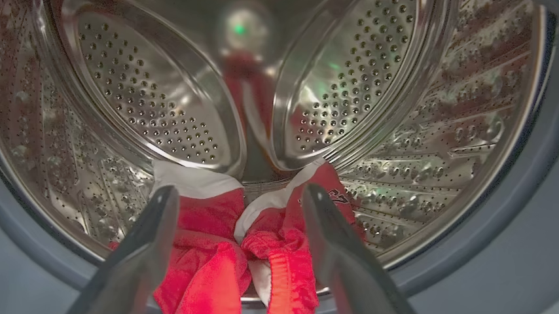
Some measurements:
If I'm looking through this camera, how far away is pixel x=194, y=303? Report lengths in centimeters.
I'd say 20.6 cm.
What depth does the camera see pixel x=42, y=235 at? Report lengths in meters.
Depth: 0.172 m.
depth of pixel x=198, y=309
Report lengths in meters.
Looks like 0.206 m.
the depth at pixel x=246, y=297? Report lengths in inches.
9.2 in or so.
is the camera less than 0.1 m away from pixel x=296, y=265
nope
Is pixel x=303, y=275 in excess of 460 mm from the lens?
nope
